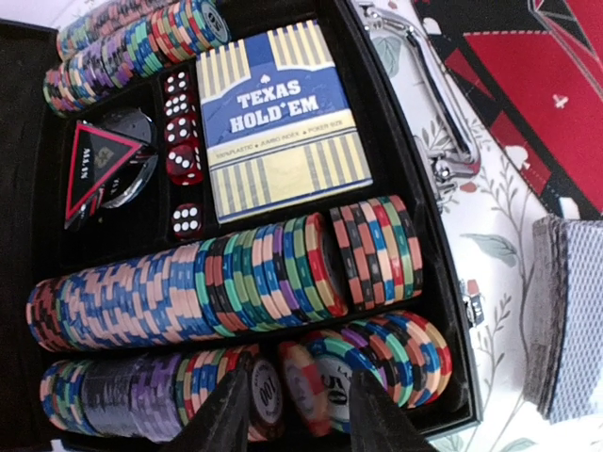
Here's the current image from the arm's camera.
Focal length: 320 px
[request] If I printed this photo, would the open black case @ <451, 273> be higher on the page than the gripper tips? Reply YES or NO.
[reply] YES
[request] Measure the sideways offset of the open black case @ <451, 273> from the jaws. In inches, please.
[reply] right 2.1 inches
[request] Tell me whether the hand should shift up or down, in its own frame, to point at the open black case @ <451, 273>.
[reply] up
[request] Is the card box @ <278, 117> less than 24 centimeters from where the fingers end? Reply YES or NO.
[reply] YES
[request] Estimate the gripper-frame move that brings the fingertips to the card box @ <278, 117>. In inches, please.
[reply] left 0.4 inches, up 2.8 inches, forward 3.0 inches
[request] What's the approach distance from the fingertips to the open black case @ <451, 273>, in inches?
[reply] approximately 0.9 inches
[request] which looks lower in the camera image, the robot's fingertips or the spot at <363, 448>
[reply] the spot at <363, 448>
